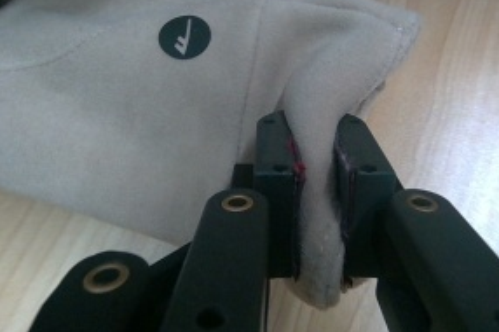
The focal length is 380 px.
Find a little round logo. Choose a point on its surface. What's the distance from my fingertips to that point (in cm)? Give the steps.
Where the fingertips would meet: pixel (304, 156), depth ≈ 11.4 cm
Little round logo: pixel (185, 30), depth ≈ 14.0 cm
Forward = object depth - fingertip depth = 14.0 - 11.4 = 2.6 cm
Right of the fingertips ≈ -4.2 cm
Down from the fingertips ≈ -4.5 cm
Total distance = sqrt(forward^2 + right^2 + down^2) = sqrt(2.6^2 + (-4.2)^2 + (-4.5)^2) = 6.7 cm
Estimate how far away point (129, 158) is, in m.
0.118
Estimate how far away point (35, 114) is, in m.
0.117
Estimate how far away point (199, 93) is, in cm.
12.9
